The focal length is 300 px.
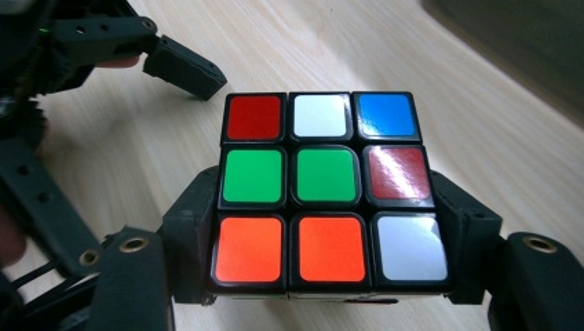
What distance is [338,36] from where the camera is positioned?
215mm

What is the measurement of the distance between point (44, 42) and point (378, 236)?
0.134 metres

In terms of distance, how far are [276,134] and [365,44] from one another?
0.167m

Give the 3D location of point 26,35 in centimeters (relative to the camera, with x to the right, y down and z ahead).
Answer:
(-8.8, -4.3, 9.9)

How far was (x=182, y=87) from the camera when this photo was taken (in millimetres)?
175

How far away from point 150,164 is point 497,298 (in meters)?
0.162

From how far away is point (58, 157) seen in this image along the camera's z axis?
16.6 cm

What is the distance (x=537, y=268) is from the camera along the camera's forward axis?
5.4cm

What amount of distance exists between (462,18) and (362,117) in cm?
20.9

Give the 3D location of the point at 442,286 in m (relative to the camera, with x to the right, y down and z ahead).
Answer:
(0.031, 0.025, 0.061)

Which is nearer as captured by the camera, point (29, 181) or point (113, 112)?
point (29, 181)

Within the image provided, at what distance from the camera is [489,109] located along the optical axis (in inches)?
7.36

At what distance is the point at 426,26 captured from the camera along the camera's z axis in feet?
0.726

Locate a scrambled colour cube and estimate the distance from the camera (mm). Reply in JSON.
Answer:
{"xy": [324, 189], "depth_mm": 69}

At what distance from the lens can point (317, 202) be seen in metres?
0.068

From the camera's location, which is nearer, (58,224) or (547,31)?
(58,224)

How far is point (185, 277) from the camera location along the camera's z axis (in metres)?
0.064

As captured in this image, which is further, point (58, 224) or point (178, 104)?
point (178, 104)
